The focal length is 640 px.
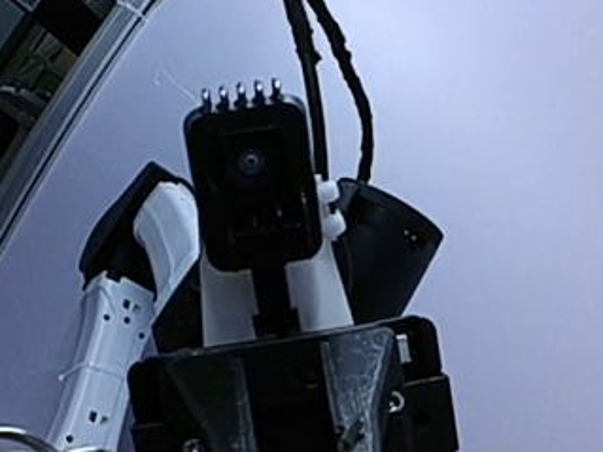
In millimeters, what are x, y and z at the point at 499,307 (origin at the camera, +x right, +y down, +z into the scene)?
(211, 87, 658)

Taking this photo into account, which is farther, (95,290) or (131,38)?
(131,38)

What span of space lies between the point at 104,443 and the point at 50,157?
13.44 inches

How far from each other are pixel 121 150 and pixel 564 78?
1.629 feet

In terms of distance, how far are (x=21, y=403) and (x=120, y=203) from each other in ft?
0.939

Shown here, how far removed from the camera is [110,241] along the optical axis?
53.1cm

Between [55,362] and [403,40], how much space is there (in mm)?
514

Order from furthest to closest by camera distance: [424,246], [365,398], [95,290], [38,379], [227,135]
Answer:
1. [38,379]
2. [95,290]
3. [424,246]
4. [227,135]
5. [365,398]

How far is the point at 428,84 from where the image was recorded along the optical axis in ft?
2.202

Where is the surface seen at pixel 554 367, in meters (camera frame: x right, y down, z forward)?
(0.276, 0.157, 0.654)

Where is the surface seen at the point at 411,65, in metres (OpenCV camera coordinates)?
(0.118, -0.174, 0.672)

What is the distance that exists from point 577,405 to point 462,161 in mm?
303

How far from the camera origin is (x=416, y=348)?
8.07 inches

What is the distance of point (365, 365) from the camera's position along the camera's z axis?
0.167 m

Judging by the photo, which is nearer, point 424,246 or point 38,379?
point 424,246

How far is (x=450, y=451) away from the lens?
193mm

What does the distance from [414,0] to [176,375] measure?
1.977ft

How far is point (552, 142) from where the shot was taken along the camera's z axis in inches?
26.31

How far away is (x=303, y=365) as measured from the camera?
18.6 cm

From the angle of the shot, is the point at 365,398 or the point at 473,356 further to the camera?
the point at 473,356

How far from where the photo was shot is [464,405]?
0.652 meters

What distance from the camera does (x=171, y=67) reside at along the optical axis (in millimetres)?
673

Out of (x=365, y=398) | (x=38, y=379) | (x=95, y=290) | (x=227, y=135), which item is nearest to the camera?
(x=365, y=398)
